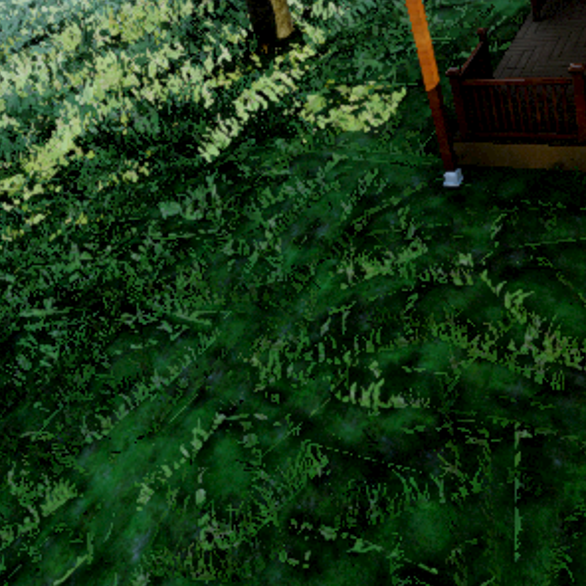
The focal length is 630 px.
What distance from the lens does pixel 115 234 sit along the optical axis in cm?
1014

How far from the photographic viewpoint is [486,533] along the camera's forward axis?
5.37 metres

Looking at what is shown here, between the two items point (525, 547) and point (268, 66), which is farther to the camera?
point (268, 66)

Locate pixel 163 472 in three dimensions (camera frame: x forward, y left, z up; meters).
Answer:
(6.64, 1.29, -1.67)

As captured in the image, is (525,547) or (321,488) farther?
(321,488)

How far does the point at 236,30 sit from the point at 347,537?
42.0 feet

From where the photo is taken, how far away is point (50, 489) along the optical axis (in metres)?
6.91

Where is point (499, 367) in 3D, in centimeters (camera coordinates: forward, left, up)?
(632, -191, -62)

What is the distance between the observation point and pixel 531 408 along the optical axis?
5942 mm

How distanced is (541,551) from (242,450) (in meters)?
2.68

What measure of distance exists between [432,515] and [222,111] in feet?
28.6

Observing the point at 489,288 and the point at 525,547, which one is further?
the point at 489,288

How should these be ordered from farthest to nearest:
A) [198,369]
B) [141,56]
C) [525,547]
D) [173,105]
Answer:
1. [141,56]
2. [173,105]
3. [198,369]
4. [525,547]

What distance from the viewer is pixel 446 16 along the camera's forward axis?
12406 millimetres

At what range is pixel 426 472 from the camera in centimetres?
583

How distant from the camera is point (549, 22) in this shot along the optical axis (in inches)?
395

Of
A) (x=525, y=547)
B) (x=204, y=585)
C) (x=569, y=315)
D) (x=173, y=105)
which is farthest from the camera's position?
(x=173, y=105)

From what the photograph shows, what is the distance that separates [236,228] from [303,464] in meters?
3.97

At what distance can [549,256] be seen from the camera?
7.07 metres

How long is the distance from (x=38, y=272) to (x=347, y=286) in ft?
17.0

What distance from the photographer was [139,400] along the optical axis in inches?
292

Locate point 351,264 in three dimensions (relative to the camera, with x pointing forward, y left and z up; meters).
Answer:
(7.65, -0.68, 0.40)

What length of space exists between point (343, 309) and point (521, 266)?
1.99 meters
